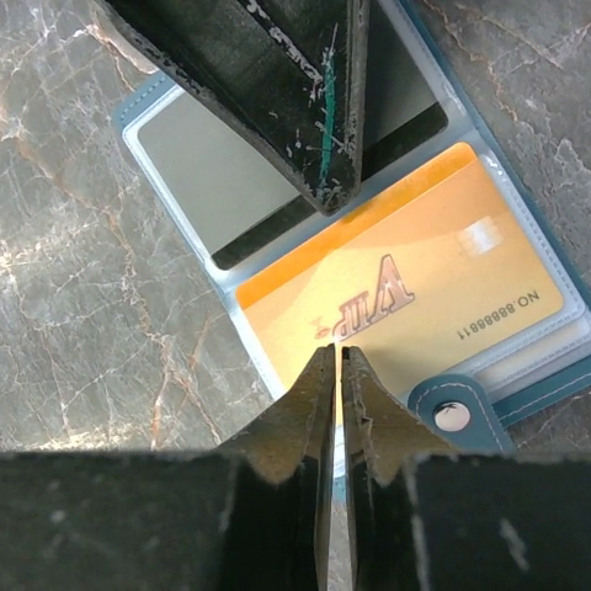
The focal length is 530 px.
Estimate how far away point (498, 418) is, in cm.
15.4
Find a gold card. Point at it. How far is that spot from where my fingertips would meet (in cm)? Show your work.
Where the fingertips would meet: pixel (337, 357), depth ≈ 15.0 cm
Gold card: pixel (420, 282), depth ≈ 15.2 cm
Forward = object depth - fingertip depth = 15.2 - 15.0 = 0.2 cm
Right of the fingertips ≈ 2.3 cm
Down from the fingertips ≈ -2.1 cm
Straight-line distance = √(forward² + right² + down²) = √(0.2² + 2.3² + (-2.1)²) = 3.1 cm
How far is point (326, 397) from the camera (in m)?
0.11
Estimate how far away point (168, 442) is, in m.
0.20
